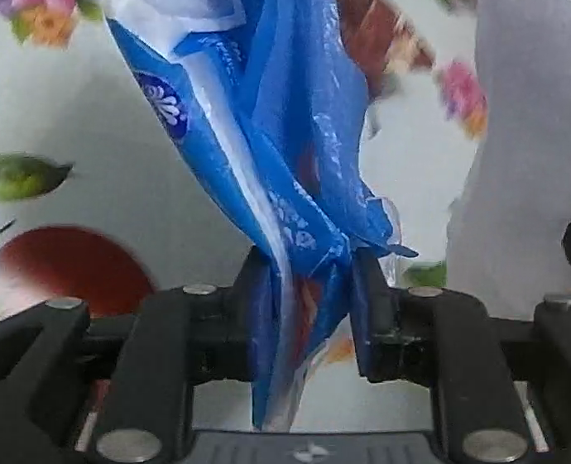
i need the depth for the surface at (44, 14)
Use metres. No need to be exact.
0.24 metres

As seen in the photo, which lies farther from the camera: the surface at (216, 311) or the surface at (294, 37)?
The surface at (294, 37)

Which is the closer of the two, the surface at (400, 169) or the surface at (26, 134)?
The surface at (26, 134)

In three-dimensional space, how far apart are the surface at (294, 37) and the surface at (97, 342)? Use metres. No need to be exact.
0.09 metres

The surface at (271, 277) or the surface at (97, 342): which one is nearer the camera?
The surface at (97, 342)

